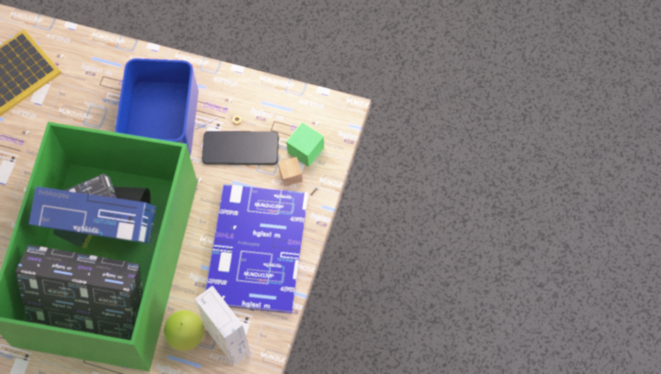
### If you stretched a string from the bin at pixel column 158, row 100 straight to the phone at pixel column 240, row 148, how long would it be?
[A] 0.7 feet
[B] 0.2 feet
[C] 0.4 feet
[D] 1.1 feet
A

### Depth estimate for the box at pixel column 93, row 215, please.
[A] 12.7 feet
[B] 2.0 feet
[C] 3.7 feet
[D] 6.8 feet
D

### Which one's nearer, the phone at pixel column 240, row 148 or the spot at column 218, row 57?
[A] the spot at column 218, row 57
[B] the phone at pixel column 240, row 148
B

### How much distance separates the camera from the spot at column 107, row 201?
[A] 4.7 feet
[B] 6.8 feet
B

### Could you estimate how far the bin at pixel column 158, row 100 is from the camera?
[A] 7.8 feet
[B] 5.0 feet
A

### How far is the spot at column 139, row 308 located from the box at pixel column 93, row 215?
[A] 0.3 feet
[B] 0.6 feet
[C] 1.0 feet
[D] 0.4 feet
B

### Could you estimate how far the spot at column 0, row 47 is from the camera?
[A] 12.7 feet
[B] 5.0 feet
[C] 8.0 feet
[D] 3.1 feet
C

